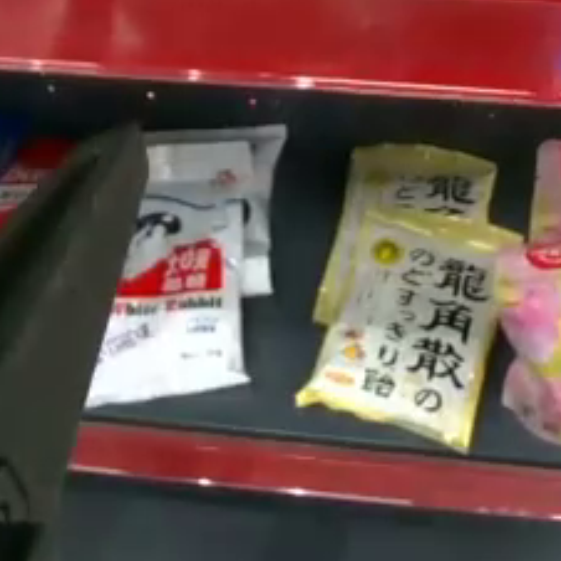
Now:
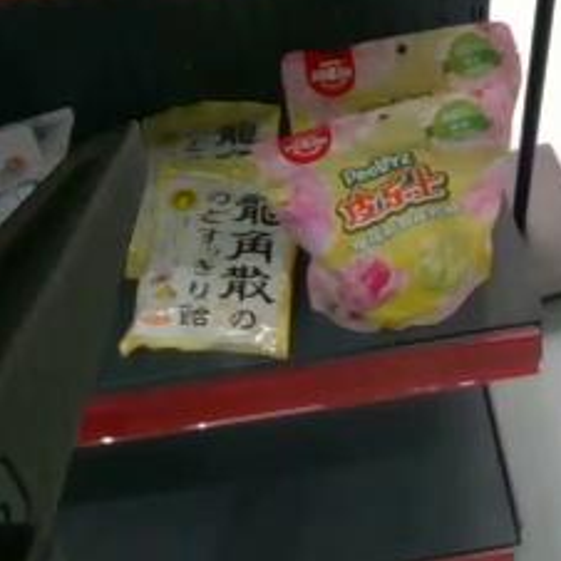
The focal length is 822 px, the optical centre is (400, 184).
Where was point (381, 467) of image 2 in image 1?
[510, 553]
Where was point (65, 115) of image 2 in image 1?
[279, 132]
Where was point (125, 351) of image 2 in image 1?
[300, 403]
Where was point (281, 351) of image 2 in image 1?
[462, 444]
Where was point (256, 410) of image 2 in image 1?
[421, 498]
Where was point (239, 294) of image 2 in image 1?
[428, 370]
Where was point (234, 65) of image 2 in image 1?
[458, 115]
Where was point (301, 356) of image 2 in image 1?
[478, 453]
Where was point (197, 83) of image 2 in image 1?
[416, 125]
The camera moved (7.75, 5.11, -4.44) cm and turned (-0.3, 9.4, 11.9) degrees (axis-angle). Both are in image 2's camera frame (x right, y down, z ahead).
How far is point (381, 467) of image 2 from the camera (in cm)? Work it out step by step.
Same point in image 1: (510, 553)
Lens distortion: small
Corrected for the turn = (510, 553) rotated by (0.3, -9.4, -11.9) degrees = (447, 526)
Shift in x = 447 - 381 = 66 px
Pixels from centre = 447 - 400 = 47 px
Depth = (focal length * move right - pixels from centre * move ahead) / shift = (822 * 7.75 - 47 * (-4.44)) / 66 = (6370.5 - (-208.68)) / 66 = 6579.18 / 66 = 99.7 cm
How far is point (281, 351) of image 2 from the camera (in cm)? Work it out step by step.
Same point in image 1: (462, 444)
Lens distortion: small
Corrected for the turn = (462, 444) rotated by (0.3, -9.4, -11.9) degrees = (379, 434)
Shift in x = 379 - 281 = 98 px
Pixels from centre = 379 - 400 = -21 px
Depth = (focal length * move right - pixels from centre * move ahead) / shift = (822 * 7.75 - (-21) * (-4.44)) / 98 = (6370.5 - 93.24) / 98 = 6277.26 / 98 = 64.1 cm
